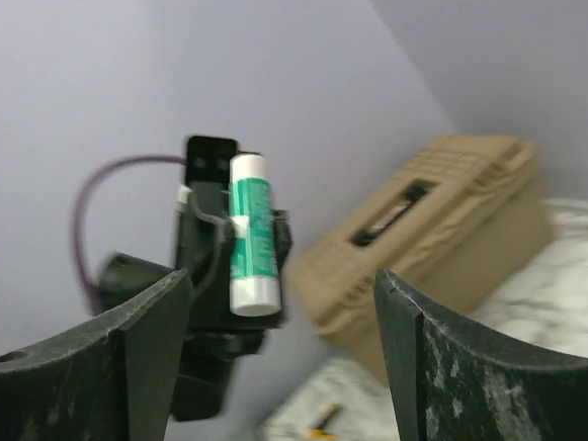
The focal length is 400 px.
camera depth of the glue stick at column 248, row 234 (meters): 0.171
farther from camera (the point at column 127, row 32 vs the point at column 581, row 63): point at column 127, row 32
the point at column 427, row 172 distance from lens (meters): 0.694
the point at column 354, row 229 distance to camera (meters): 0.712
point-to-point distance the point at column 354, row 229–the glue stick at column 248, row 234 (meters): 0.556
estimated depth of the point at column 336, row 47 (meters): 0.771
